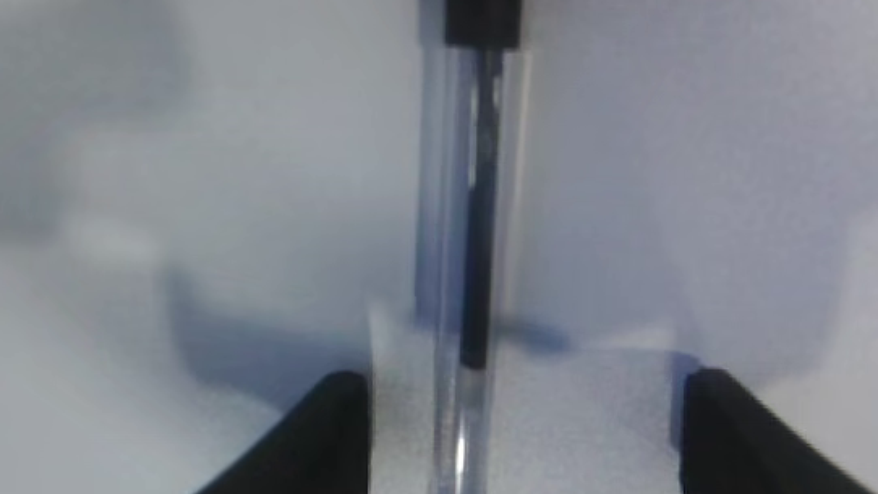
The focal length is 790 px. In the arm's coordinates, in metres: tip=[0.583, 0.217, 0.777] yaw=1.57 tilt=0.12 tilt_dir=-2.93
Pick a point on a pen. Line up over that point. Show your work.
Pen: at (472, 263)
Spot straight below the gripper: (524, 422)
Offset right in the image ≈ -0.008 m
Offset up in the image ≈ 0.026 m
Image right, in the arm's axes = (cos(yaw), sin(yaw)) = (cos(1.57), sin(1.57)) = (0.001, 1.000)
Image up, in the arm's axes = (-sin(yaw), cos(yaw)) = (-1.000, 0.001)
Move = offset right × image right + offset up × image up = -0.008 × (0.001, 1.000) + 0.026 × (-1.000, 0.001) = (-0.026, -0.008) m
Target = tip + move = (0.583, 0.217) + (-0.026, -0.008) = (0.557, 0.209) m
Length of the move = √((-0.026)² + (-0.008)²) = 0.027 m
Lined up before the move (within 0.02 m)? 0.027 ≥ 0.02, so no
